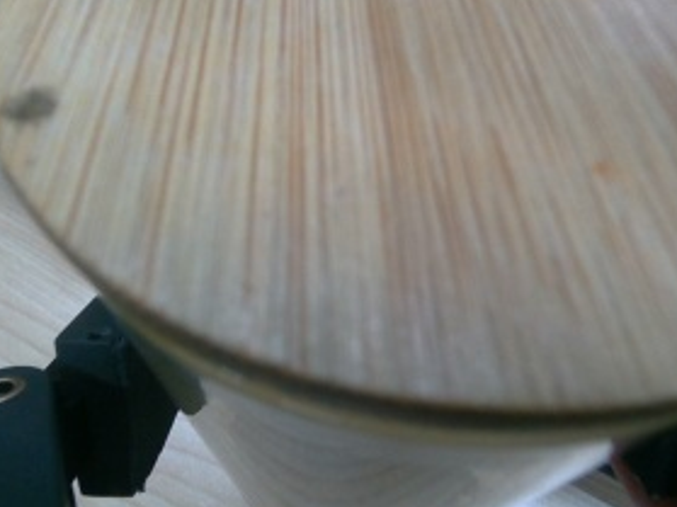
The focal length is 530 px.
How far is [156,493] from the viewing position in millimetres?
177

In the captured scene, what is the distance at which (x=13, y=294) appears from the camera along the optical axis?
21.2 cm

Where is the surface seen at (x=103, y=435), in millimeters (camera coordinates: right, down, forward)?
(-34, 26, 75)

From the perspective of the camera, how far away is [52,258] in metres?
0.222

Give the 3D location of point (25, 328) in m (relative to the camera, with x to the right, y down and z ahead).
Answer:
(-0.123, 0.030, 0.205)

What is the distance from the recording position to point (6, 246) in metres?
0.225

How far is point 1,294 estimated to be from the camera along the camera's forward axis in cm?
21.2

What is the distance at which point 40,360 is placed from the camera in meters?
0.199

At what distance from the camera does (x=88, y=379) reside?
73mm

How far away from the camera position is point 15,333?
0.669ft

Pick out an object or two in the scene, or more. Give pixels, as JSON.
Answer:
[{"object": "round bamboo lid", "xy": [423, 168]}]
